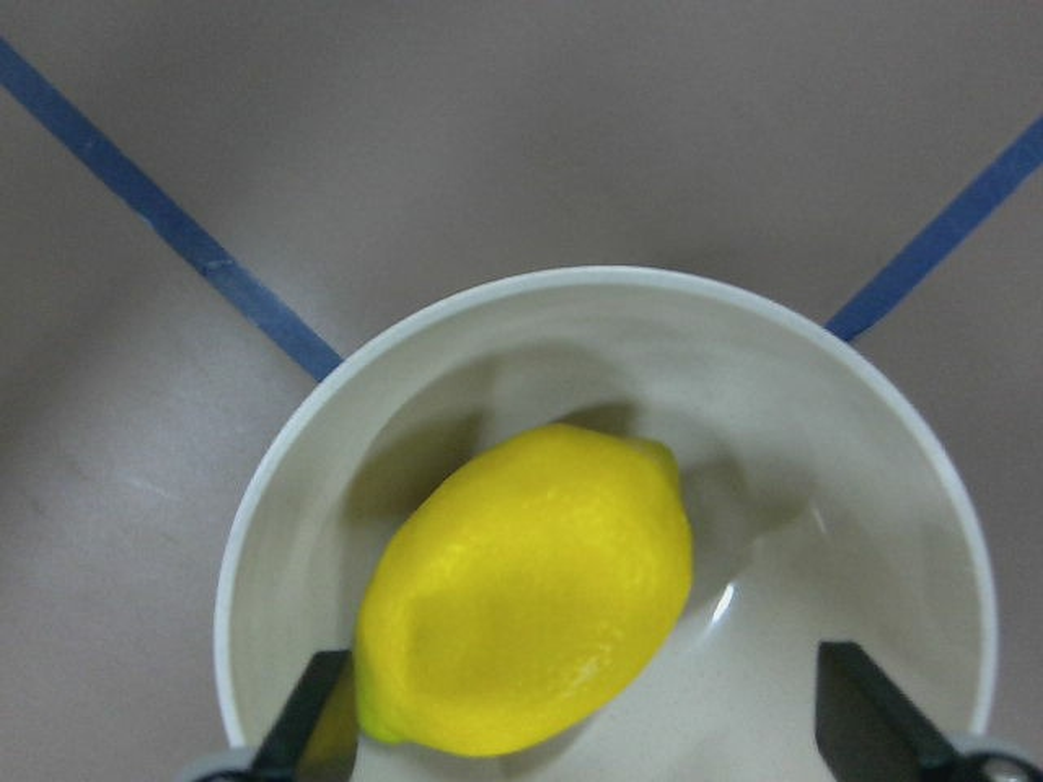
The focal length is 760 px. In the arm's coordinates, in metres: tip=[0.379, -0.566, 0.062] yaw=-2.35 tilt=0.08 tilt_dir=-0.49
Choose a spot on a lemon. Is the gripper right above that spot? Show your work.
Lemon: at (525, 593)
Where the gripper would land: (579, 653)
Offset right in the picture ~ -0.011 m
Offset up in the picture ~ 0.014 m
Picture right, in the arm's axes = (cos(yaw), sin(yaw)) = (cos(-2.35), sin(-2.35)) = (-0.703, -0.711)
Picture up, in the arm's axes = (-sin(yaw), cos(yaw)) = (0.711, -0.703)
Move = offset right * picture right + offset up * picture up = -0.011 * (-0.703, -0.711) + 0.014 * (0.711, -0.703) = (0.018, -0.002) m
New position = tip + move = (0.379, -0.566) + (0.018, -0.002) = (0.397, -0.568) m
Length of the move = sqrt(0.018**2 + (-0.002)**2) = 0.018 m
Lined up (within 0.02 m)? 0.018 < 0.02, so yes
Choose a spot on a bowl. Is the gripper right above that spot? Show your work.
Bowl: at (783, 416)
Where the gripper would land: (579, 653)
Offset right in the picture ~ 0.051 m
Offset up in the picture ~ 0.050 m
Picture right, in the arm's axes = (cos(yaw), sin(yaw)) = (cos(-2.35), sin(-2.35)) = (-0.703, -0.711)
Picture up, in the arm's axes = (-sin(yaw), cos(yaw)) = (0.711, -0.703)
Move = offset right * picture right + offset up * picture up = 0.051 * (-0.703, -0.711) + 0.050 * (0.711, -0.703) = (0.000, -0.071) m
New position = tip + move = (0.379, -0.566) + (0.000, -0.071) = (0.379, -0.637) m
Length of the move = sqrt(0.000**2 + (-0.071)**2) = 0.071 m
Lined up (within 0.02 m)? 0.071 >= 0.02, so no
